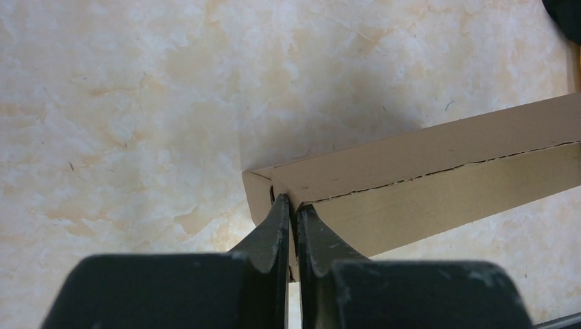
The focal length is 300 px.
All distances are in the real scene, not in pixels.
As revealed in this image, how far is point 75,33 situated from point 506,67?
0.567 metres

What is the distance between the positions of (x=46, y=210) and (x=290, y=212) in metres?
0.312

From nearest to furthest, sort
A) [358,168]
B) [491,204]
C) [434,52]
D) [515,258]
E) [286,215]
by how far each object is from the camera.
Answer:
[286,215] < [358,168] < [491,204] < [434,52] < [515,258]

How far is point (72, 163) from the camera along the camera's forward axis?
0.303 metres

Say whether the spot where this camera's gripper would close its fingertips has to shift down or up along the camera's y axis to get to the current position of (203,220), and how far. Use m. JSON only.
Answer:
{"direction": "down", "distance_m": 0.045}

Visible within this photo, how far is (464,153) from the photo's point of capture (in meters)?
0.193

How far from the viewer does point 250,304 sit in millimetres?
32

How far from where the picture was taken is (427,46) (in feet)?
1.339

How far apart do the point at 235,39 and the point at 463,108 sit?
0.332 meters

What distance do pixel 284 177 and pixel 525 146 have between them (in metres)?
0.165

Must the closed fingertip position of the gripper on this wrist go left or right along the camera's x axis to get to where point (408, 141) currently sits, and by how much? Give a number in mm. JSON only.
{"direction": "right", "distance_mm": 78}

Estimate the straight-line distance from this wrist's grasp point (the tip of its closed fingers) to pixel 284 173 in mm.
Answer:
29

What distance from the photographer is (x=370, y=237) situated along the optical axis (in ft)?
0.627

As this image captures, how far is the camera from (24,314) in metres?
0.298

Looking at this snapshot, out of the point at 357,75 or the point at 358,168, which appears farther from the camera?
the point at 357,75

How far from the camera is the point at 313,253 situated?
0.078 meters

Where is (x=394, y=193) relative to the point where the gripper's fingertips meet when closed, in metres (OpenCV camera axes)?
(0.064, -0.001, 0.042)

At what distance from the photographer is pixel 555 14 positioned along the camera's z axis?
0.455m

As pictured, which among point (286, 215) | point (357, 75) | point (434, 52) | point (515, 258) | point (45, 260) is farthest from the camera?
point (515, 258)

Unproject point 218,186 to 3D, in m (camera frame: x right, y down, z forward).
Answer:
(-0.088, 0.026, 0.343)

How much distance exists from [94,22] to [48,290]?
0.281 meters

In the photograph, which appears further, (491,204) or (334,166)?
(491,204)

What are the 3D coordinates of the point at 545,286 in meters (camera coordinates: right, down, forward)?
(0.411, 0.201, 0.482)

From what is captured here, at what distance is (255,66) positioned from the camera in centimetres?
34.9

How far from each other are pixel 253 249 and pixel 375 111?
34.4 cm

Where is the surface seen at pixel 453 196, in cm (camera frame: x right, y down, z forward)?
(10.8, 2.1, 19.9)

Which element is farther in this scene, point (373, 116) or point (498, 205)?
point (373, 116)
